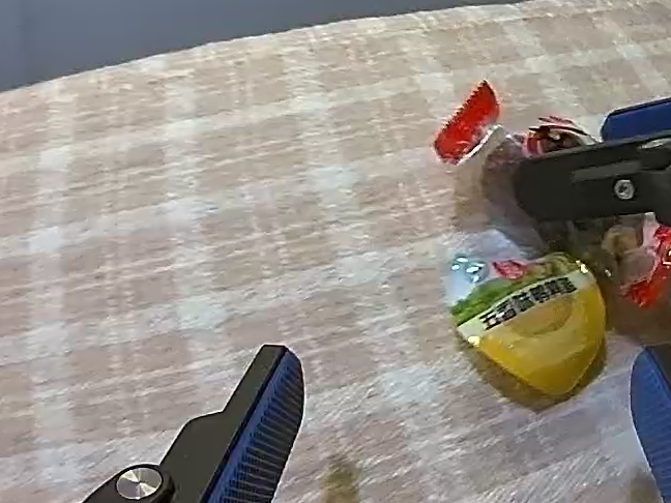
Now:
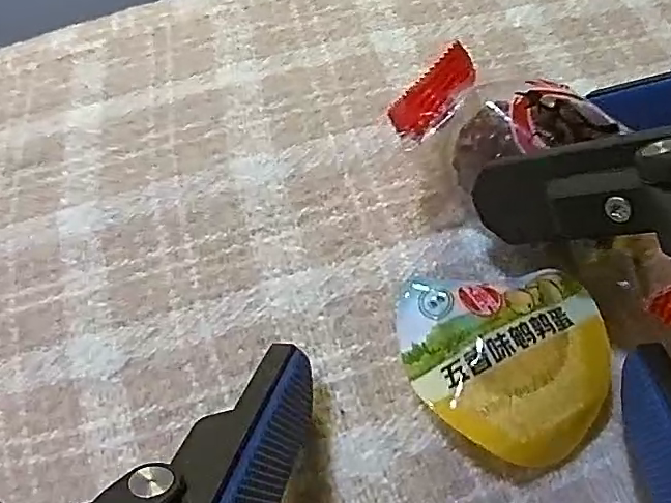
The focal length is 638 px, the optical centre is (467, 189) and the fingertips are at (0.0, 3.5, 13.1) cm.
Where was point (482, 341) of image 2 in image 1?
[510, 296]
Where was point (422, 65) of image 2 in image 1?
[458, 102]
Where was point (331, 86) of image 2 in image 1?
[387, 116]
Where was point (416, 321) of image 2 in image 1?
[462, 284]
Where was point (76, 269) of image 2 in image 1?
[182, 247]
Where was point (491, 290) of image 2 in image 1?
[516, 263]
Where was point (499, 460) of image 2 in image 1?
[523, 385]
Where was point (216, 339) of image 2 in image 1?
[302, 301]
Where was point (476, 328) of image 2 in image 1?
[506, 288]
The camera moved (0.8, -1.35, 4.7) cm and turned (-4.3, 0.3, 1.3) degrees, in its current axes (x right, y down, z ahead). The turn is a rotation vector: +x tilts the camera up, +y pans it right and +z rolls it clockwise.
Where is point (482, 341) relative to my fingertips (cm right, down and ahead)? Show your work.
Same point in image 1: (510, 296)
Lens distortion: small
Without the rotation = (510, 296) rotated by (4.3, -0.3, -1.3) degrees = (508, 246)
Shift in y = 246 - 341 = -95 px
Pixels from centre = 246 - 189 = 57 px
Depth = (focal length · move down - pixels from centre · move ahead) / shift = (638 · (-1.35) - 57 · 4.7) / (-95) = (-861.3 - 267.9) / (-95) = -1129.2 / (-95) = 11.9 cm
Right of the camera = (x - centre x) · depth / focal length = (482 - 467) · 11.9 / 638 = 0.3 cm
Down from the camera = (y - centre y) · depth / focal length = (341 - 189) · 11.9 / 638 = 2.8 cm
From the fingertips = (right, down, depth) - fingertips = (0.3, 2.8, 11.9) - (0.0, 3.5, 13.1) = (0.3, -0.7, -1.2) cm
Between the fingers? yes
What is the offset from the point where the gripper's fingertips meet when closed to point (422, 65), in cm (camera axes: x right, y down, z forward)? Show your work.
Same point in image 1: (458, 102)
Lens distortion: small
Without the rotation = (458, 102) rotated by (4.3, -0.3, -1.3) degrees = (452, 53)
Shift in x = 452 - 422 = 30 px
Pixels from centre = 452 - 467 = -15 px
Depth = (focal length · move right - pixels from centre · move ahead) / shift = (638 · 0.8 - (-15) · 4.7) / 30 = (510.4 - (-70.5)) / 30 = 580.9 / 30 = 19.4 cm
Right of the camera = (x - centre x) · depth / focal length = (422 - 467) · 19.4 / 638 = -1.4 cm
Down from the camera = (y - centre y) · depth / focal length = (65 - 189) · 19.4 / 638 = -3.8 cm
From the fingertips = (right, down, depth) - fingertips = (-1.4, -3.8, 19.4) - (0.0, 3.5, 13.1) = (-1.4, -7.3, 6.3) cm
Between the fingers? no
